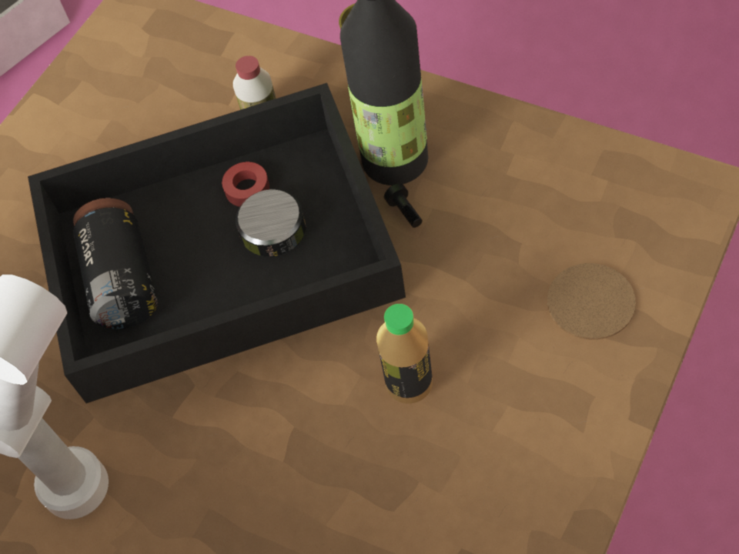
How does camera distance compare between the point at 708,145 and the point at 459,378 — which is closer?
the point at 459,378

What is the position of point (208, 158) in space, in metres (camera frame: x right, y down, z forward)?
(-0.213, -0.156, 1.422)

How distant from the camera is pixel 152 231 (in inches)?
54.59

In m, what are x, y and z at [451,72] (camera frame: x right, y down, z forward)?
(0.200, -0.499, 2.621)

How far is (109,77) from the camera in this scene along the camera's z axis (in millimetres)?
1542

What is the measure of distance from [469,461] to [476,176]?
1.278ft

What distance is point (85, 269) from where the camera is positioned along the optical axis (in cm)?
128.3

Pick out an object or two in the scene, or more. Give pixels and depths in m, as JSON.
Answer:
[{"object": "bottle", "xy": [404, 355], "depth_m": 1.132}]

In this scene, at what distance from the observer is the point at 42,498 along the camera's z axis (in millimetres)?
1173

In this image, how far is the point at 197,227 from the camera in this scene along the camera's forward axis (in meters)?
1.383

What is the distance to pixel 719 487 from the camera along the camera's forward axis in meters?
2.017

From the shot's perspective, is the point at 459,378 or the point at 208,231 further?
the point at 208,231

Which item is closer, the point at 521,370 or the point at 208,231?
the point at 521,370

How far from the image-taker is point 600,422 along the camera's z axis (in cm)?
119.1

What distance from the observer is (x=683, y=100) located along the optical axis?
98.58 inches

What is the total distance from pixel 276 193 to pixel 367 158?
0.123 meters

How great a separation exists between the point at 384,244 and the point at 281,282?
0.152 metres

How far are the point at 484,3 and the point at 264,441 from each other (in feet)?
5.897
